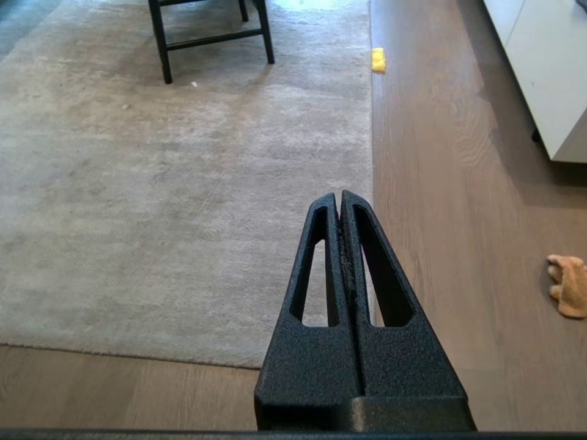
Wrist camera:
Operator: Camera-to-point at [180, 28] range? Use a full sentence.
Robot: The z-distance from the camera to the point at [180, 28] is 172.9 cm.
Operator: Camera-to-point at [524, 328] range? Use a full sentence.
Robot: The z-distance from the camera to the point at [524, 328] is 87.3 cm.
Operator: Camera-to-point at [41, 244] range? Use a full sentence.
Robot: The z-distance from the camera to the point at [41, 244] is 103.9 cm.
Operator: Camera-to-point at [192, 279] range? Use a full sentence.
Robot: The z-distance from the camera to the point at [192, 279] is 96.5 cm.
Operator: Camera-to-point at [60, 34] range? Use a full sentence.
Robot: The z-distance from the camera to the point at [60, 34] is 172.2 cm.
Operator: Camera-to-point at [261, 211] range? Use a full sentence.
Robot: The z-distance from the camera to the point at [261, 211] is 109.4 cm.
